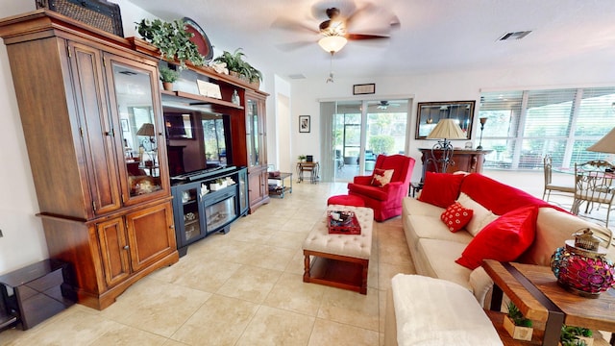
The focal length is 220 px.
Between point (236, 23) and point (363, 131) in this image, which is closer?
point (236, 23)

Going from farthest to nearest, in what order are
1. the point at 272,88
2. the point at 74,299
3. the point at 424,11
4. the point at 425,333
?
the point at 272,88
the point at 424,11
the point at 74,299
the point at 425,333

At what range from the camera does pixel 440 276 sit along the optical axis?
1.52 m

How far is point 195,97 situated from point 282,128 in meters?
3.89

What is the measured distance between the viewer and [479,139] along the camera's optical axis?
5.23 m

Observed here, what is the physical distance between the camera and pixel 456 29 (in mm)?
2945

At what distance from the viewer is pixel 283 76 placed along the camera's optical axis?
542cm

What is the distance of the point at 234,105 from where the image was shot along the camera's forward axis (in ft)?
10.2

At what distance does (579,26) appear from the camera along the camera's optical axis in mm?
2859

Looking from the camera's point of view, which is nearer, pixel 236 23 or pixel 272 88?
pixel 236 23

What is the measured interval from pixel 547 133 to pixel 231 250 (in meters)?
6.75

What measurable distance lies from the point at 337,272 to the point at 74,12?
289 centimetres

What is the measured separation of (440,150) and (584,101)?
302 centimetres

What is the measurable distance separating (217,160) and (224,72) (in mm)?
1161

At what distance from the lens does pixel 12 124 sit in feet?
5.34

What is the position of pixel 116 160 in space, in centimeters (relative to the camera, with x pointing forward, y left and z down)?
(177, 150, -9)

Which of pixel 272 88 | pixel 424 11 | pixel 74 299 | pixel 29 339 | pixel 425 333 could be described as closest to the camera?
pixel 425 333

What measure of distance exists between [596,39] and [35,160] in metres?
6.69

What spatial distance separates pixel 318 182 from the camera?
6199mm

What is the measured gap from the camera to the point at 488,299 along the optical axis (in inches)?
53.9

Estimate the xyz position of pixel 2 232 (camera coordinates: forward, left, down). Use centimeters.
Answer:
(161, 218, 42)

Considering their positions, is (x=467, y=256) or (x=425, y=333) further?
(x=467, y=256)

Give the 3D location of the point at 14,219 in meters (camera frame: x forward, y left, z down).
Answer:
(1.67, 2.18, 0.35)
